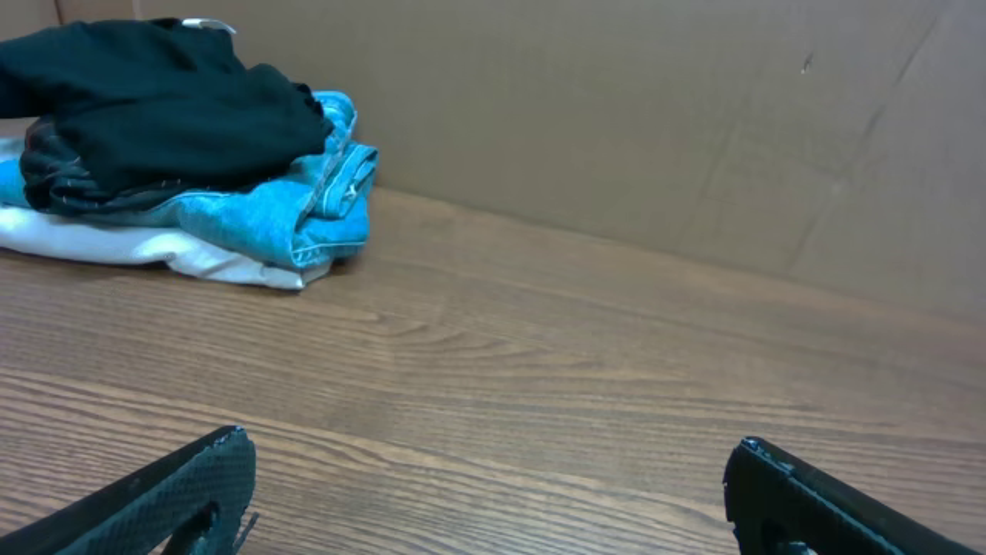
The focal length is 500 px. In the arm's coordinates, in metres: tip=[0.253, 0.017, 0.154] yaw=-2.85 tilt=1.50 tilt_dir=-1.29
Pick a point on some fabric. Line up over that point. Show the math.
Fabric: at (179, 122)
Where the gripper would land: below the image
Gap right in the image ≈ -0.215 m
Gap up in the image ≈ 0.291 m
Image right, in the arm's axes = (cos(yaw), sin(yaw)) = (cos(-2.85), sin(-2.85)) = (-0.958, -0.287)
Image up, in the arm's axes = (-sin(yaw), cos(yaw)) = (0.287, -0.958)
Move = gap right × image right + gap up × image up = -0.215 × (-0.958, -0.287) + 0.291 × (0.287, -0.958) = (0.289, -0.217) m
New position = tip + move = (0.253, 0.017) + (0.289, -0.217) = (0.542, -0.200) m
Length of the move = √(0.289² + (-0.217)²) = 0.361 m
Lined up before the move (within 0.02 m)? 0.361 ≥ 0.02, so no
